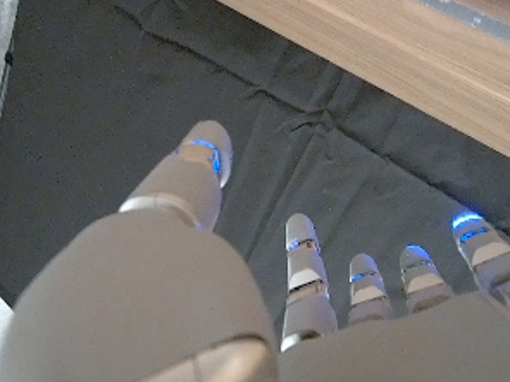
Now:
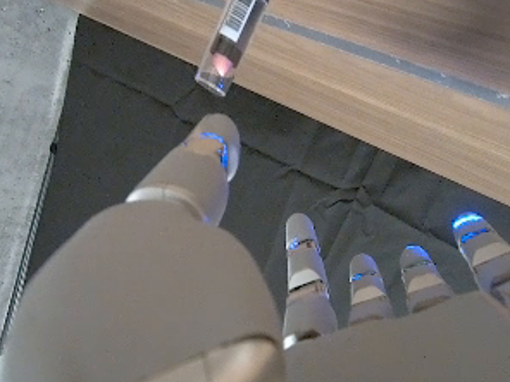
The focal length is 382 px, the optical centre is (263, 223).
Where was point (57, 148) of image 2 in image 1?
[13, 59]
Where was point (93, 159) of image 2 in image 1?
[53, 72]
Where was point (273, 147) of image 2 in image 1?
[241, 66]
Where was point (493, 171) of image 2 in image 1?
[442, 89]
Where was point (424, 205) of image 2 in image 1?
[385, 129]
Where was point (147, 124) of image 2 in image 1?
[110, 36]
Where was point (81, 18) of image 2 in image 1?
out of view
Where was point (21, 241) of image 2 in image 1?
out of view
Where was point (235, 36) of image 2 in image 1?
out of view
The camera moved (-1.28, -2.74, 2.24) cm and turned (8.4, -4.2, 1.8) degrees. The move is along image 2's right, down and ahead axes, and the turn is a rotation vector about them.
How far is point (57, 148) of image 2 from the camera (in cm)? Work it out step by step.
Match in image 1: (13, 59)
Lens distortion: small, but non-square pixels can throw off triangulation
Depth by eye ≈ 96.1 cm
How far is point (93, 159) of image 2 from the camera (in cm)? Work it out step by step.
Match in image 1: (53, 72)
Lens distortion: small, but non-square pixels can throw off triangulation
Depth by eye ≈ 89.5 cm
